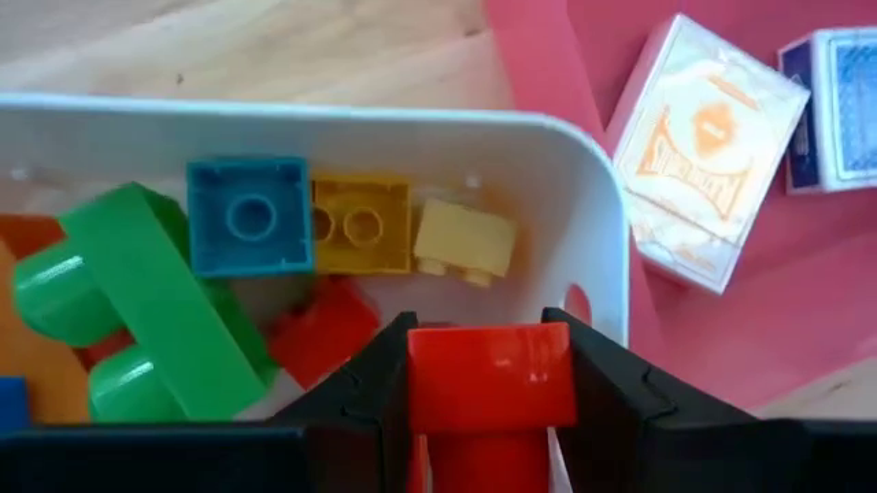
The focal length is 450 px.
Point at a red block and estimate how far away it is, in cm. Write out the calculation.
Location: (489, 377)
Endpoints: (409, 414), (578, 406)
Apparent size = sqrt((578 - 409)^2 + (414 - 406)^2) = 169 px
Real size ≈ 3.1 cm
Depth = focal length * real size / apparent size = 450 * 3.1 / 169 = 8.3 cm
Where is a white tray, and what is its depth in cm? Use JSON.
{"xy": [410, 130], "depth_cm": 10.7}
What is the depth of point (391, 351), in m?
0.082
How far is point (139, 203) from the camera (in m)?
0.106
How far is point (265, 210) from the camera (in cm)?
12.6
